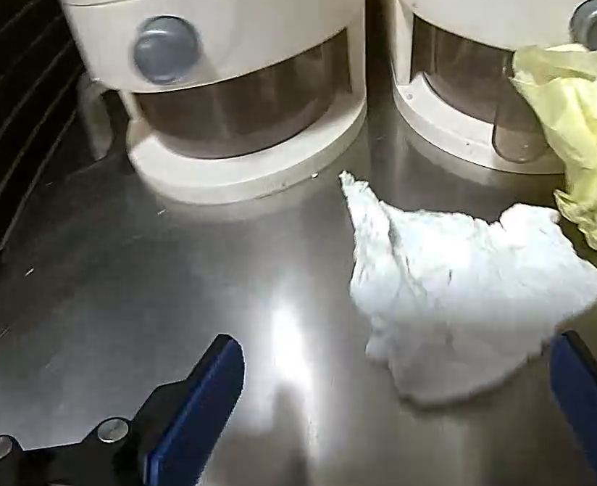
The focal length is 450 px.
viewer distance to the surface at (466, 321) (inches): 6.2
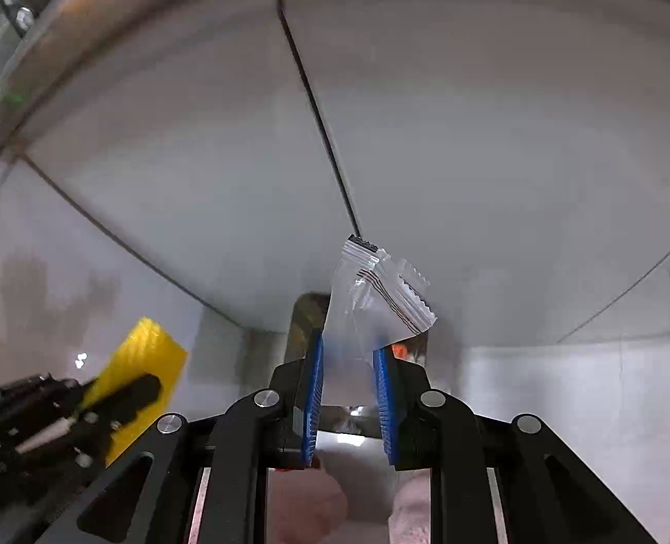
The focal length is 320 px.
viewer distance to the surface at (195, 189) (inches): 10.3
